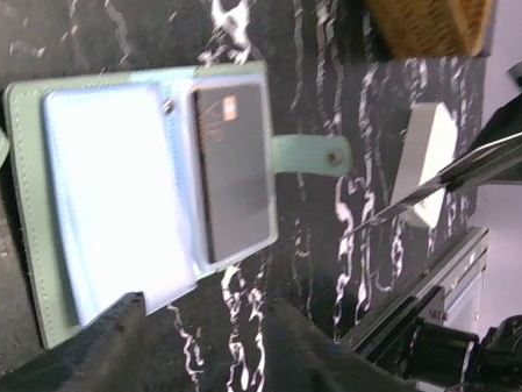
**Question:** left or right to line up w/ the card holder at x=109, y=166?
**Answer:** left

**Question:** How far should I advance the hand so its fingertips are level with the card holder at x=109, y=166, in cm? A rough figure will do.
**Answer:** 7 cm

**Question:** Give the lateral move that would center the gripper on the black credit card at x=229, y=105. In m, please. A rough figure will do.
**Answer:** right by 0.01 m

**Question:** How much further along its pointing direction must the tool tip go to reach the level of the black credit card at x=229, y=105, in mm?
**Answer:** 131 mm

